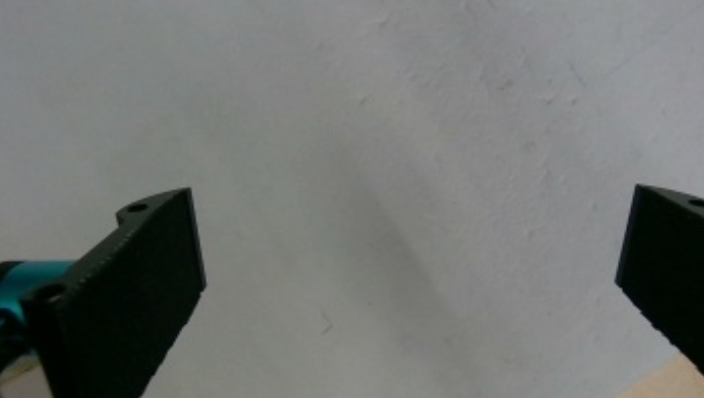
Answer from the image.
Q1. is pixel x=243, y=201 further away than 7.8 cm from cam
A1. yes

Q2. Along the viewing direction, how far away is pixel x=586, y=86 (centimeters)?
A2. 18.5 cm

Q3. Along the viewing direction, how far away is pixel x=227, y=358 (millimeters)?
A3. 193 mm

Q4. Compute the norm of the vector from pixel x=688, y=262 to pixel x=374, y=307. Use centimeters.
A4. 12.9 cm

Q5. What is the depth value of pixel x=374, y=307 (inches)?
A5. 7.5 in

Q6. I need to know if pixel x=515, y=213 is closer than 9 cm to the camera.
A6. no

